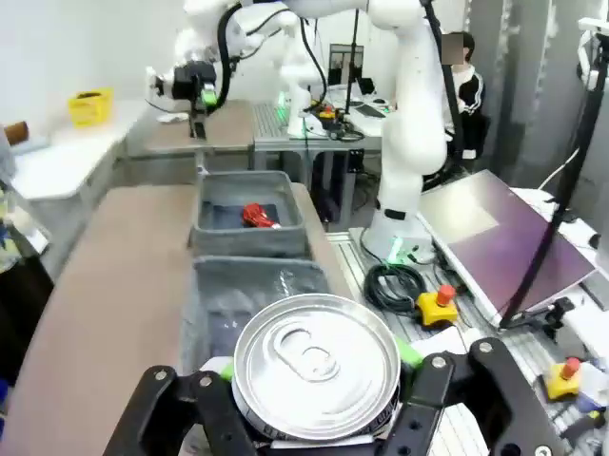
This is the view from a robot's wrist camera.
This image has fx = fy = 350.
**Question:** So how far away from us is the spot at column 579, row 76 in this picture?
A: 3.723 metres B: 2.454 metres C: 1.617 metres
**Answer:** C

**Question:** the spot at column 570, row 419 further from lens than the spot at column 519, row 409
A: No B: Yes
**Answer:** B

**Question:** What's the camera depth reading for the spot at column 363, row 114?
A: 2.206 metres B: 3.964 metres C: 1.227 metres D: 0.683 metres
**Answer:** A

**Question:** what depth is the spot at column 324, row 162 at
A: 1.206 metres B: 2.254 metres C: 4.214 metres
**Answer:** B

**Question:** So how far away from us is the spot at column 497, row 244 in this picture?
A: 2.902 metres B: 0.884 metres C: 0.488 metres D: 1.601 metres
**Answer:** B

**Question:** How far is the spot at column 580, row 233 from where the picture was taken?
A: 1.757 metres B: 1.180 metres
**Answer:** B

**Question:** Please compute the straight-line distance between the spot at column 579, row 76 and the spot at column 363, row 114.
A: 2.816 metres B: 4.977 metres C: 1.594 metres D: 8.796 metres
**Answer:** C

